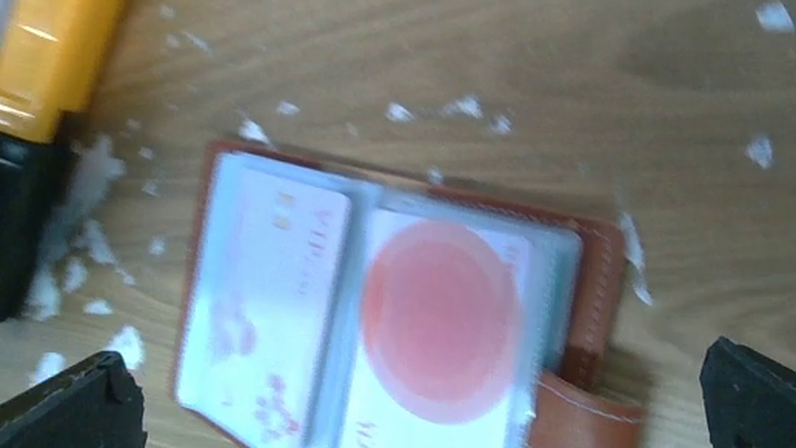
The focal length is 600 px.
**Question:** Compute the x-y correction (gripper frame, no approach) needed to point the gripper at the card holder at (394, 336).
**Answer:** Left 0.8 cm, then down 4.4 cm.

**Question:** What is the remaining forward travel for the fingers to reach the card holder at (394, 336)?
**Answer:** 6.2 cm.

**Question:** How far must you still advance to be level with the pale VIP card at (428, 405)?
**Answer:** 4.7 cm.

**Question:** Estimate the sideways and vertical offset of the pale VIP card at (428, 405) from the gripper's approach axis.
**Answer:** Right 0.2 cm, then down 5.5 cm.

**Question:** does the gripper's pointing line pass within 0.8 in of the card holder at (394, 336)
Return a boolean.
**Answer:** False

